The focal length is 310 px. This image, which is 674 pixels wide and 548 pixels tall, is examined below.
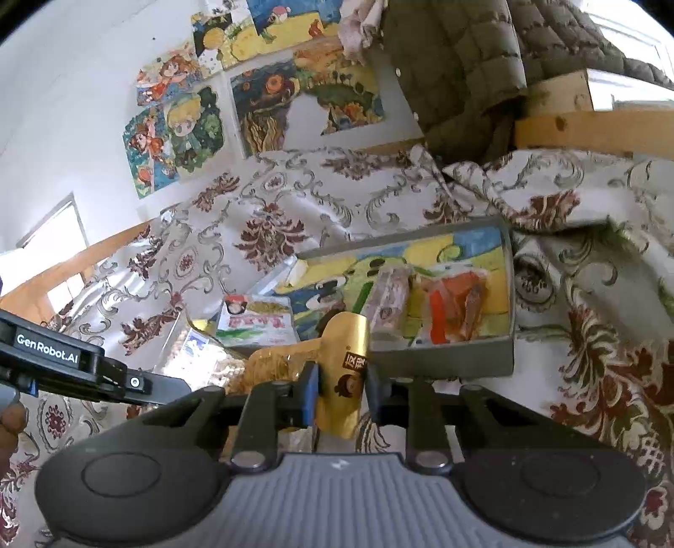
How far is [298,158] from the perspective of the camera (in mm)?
752

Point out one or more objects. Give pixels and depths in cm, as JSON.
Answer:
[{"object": "gold foil packet", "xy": [343, 358], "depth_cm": 13.2}]

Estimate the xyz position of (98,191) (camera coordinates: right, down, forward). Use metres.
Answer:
(-1.201, -0.501, 1.143)

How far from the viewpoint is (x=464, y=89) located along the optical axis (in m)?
0.56

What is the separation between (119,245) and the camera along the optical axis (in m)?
0.80

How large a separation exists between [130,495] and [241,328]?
319 mm

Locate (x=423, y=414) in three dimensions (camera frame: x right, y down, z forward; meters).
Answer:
(0.021, 0.031, 0.075)

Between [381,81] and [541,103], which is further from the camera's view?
[381,81]

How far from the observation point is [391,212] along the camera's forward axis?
1.865 ft

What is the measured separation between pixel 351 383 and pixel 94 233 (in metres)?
1.74

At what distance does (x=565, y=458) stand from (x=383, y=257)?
0.42 m

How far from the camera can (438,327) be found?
0.743 feet

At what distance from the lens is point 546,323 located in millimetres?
222

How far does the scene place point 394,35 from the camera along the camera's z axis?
618 millimetres

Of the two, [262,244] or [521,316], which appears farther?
[262,244]

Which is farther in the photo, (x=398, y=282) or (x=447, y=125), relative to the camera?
(x=447, y=125)

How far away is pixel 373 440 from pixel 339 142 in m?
1.06

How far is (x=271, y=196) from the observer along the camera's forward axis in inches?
26.47
